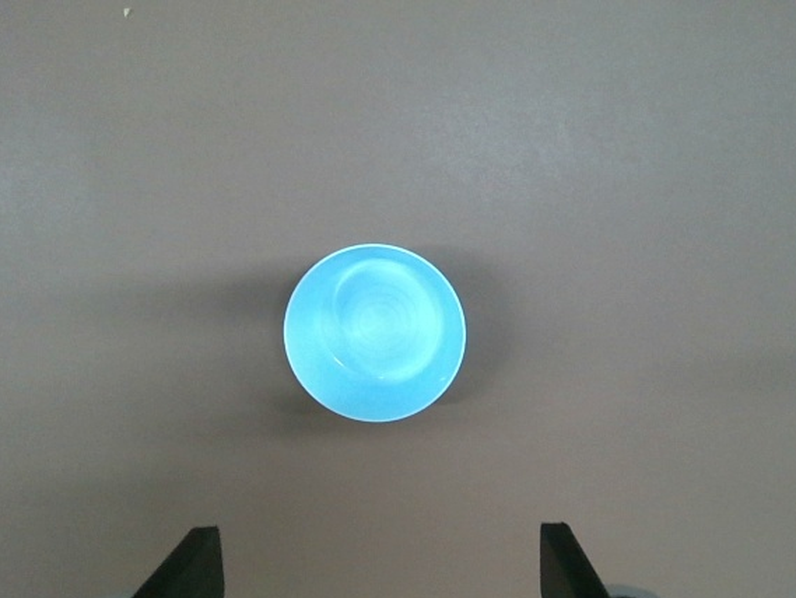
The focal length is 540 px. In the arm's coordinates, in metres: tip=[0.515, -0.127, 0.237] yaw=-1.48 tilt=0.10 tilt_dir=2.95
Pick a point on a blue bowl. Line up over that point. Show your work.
Blue bowl: pixel (375, 332)
Spot straight below the gripper: (409, 347)
Error right in the picture ~ -0.025 m
Error up in the picture ~ 0.011 m
Picture right, in the arm's axes = (cos(yaw), sin(yaw)) = (cos(-1.48), sin(-1.48)) = (0.091, -0.996)
Picture up, in the arm's axes = (-sin(yaw), cos(yaw)) = (0.996, 0.091)
Move = error right * picture right + error up * picture up = -0.025 * (0.091, -0.996) + 0.011 * (0.996, 0.091) = (0.009, 0.026) m
Target = tip + move = (0.515, -0.127) + (0.009, 0.026) = (0.524, -0.101) m
Distance to move = sqrt(0.009**2 + 0.026**2) = 0.028 m
Lined up before the move (within 0.02 m)? 0.028 >= 0.02, so no
